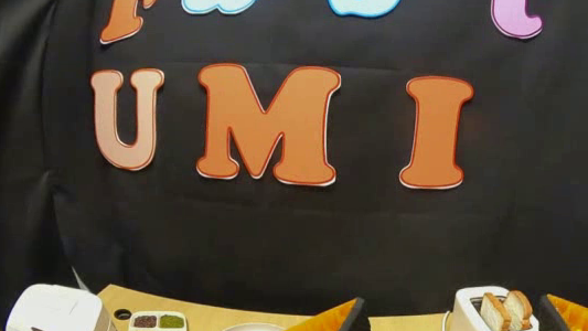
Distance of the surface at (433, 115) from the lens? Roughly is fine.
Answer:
about 80 centimeters
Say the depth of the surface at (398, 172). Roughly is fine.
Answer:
about 83 centimeters
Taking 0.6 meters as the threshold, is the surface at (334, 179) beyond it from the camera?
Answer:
yes
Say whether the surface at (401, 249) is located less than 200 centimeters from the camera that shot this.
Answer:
yes
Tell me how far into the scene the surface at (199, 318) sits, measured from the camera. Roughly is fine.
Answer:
about 88 centimeters
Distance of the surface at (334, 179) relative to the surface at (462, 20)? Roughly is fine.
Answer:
about 56 centimeters
